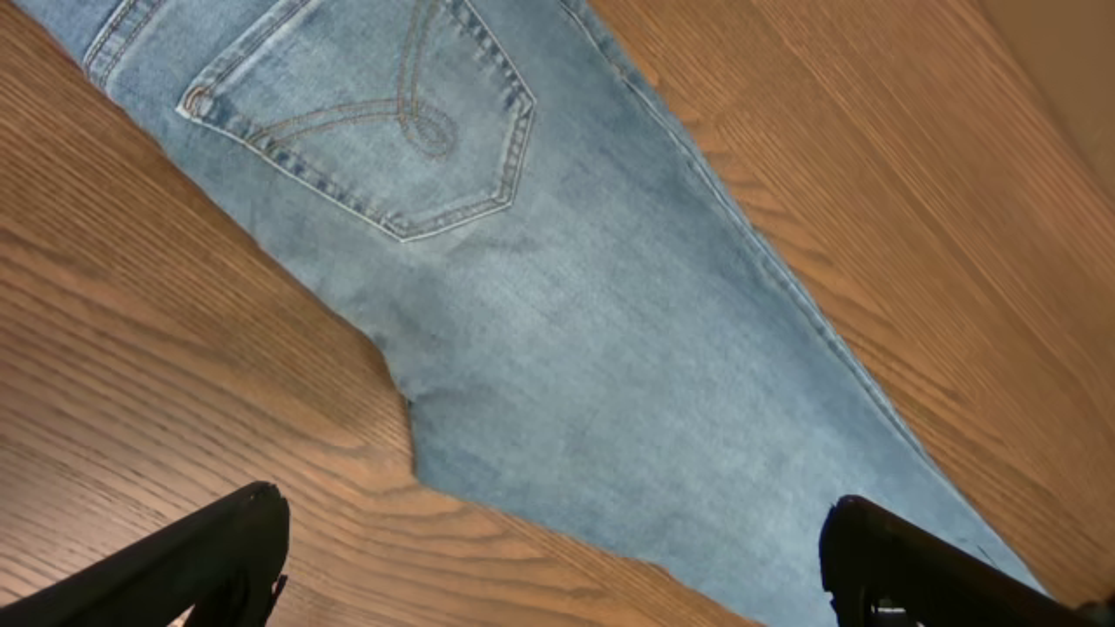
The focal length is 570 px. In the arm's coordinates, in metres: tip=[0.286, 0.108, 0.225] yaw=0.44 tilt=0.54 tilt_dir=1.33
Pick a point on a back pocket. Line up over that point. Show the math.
Back pocket: at (366, 89)
Going straight down, the gripper lands at: (410, 358)
Error right in the picture: about -0.022 m
Error up in the picture: about 0.145 m
Picture right, in the arm's axes = (cos(yaw), sin(yaw)) = (cos(0.44), sin(0.44)) = (0.905, 0.426)
Picture up, in the arm's axes = (-sin(yaw), cos(yaw)) = (-0.426, 0.905)
Move = error right * picture right + error up * picture up = -0.022 * (0.905, 0.426) + 0.145 * (-0.426, 0.905) = (-0.082, 0.122) m
New position = tip + move = (0.286, 0.108) + (-0.082, 0.122) = (0.204, 0.230) m
Length of the move = sqrt((-0.082)^2 + 0.122^2) = 0.147 m
Lined up to begin with (within 0.02 m)? 0.147 >= 0.02, so no
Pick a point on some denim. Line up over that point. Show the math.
Denim: at (439, 147)
Going straight down, the gripper lands at: (410, 358)
Error right in the picture: about 0.016 m
Error up in the picture: about 0.118 m
Picture right, in the arm's axes = (cos(yaw), sin(yaw)) = (cos(0.44), sin(0.44)) = (0.905, 0.426)
Picture up, in the arm's axes = (-sin(yaw), cos(yaw)) = (-0.426, 0.905)
Move = error right * picture right + error up * picture up = 0.016 * (0.905, 0.426) + 0.118 * (-0.426, 0.905) = (-0.036, 0.114) m
New position = tip + move = (0.286, 0.108) + (-0.036, 0.114) = (0.250, 0.222) m
Length of the move = sqrt((-0.036)^2 + 0.114^2) = 0.120 m
Lined up to begin with (within 0.02 m)? 0.120 >= 0.02, so no
